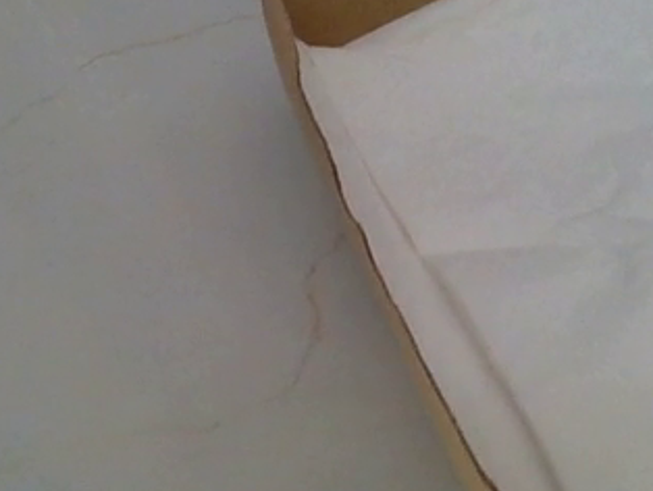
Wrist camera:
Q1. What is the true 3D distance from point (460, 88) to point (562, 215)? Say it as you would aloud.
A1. Forty-six millimetres.

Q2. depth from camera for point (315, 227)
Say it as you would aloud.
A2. Two hundred twenty-four millimetres.

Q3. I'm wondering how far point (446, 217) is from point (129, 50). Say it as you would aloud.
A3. One hundred fifty-nine millimetres.

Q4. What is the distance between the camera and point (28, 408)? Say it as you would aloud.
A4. Two hundred nine millimetres.

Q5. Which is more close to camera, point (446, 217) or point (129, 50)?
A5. Point (446, 217).

